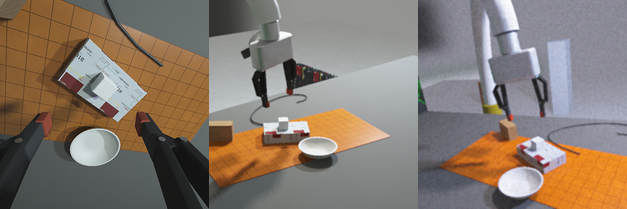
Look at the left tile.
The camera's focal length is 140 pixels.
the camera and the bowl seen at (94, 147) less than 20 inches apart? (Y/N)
Y

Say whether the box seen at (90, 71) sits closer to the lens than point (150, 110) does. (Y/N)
Y

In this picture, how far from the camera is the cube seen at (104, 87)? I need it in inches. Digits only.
7.5

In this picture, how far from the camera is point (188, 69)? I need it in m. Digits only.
0.259

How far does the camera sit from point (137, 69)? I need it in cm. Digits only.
24.4

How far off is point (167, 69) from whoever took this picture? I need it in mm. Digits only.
253

